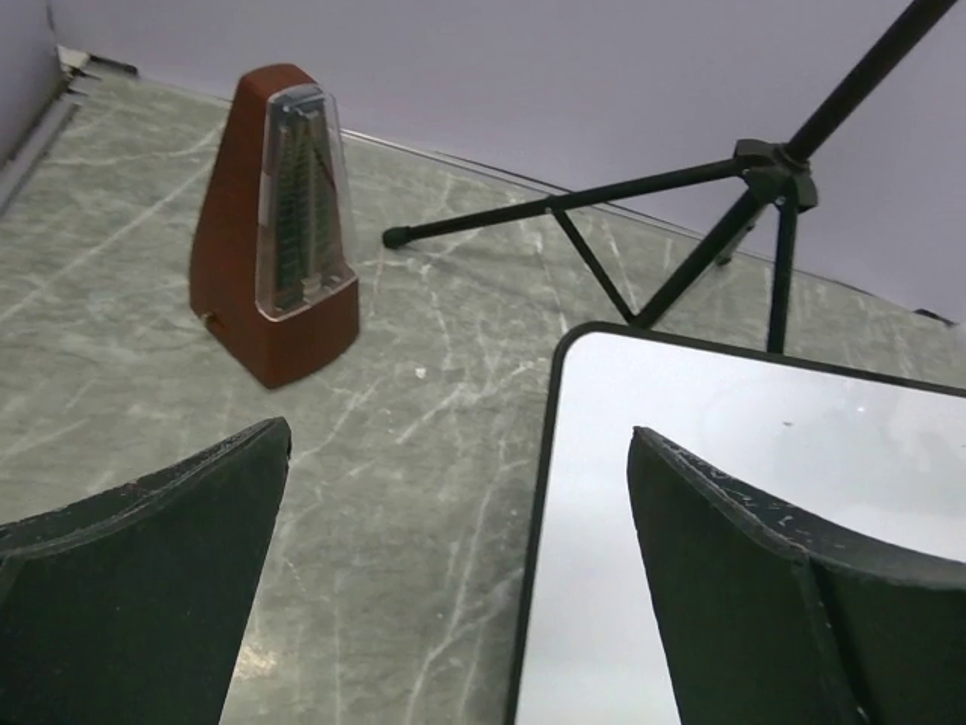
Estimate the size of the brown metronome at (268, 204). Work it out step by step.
True size ≈ 20.9 cm
Edges: (261, 69), (279, 386)
Apparent size = √((279 − 261)² + (386 − 69)²) = 318 px
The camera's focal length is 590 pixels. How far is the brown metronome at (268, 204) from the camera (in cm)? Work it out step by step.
Depth = focal length × true size / apparent size = 590 × 20.9 / 318 = 38.8 cm
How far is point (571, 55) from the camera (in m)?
0.583
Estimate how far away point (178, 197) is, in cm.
50.3
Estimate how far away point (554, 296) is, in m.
0.595
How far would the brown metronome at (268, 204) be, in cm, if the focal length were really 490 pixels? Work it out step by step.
Depth = focal length × true size / apparent size = 490 × 20.9 / 318 = 32.2 cm
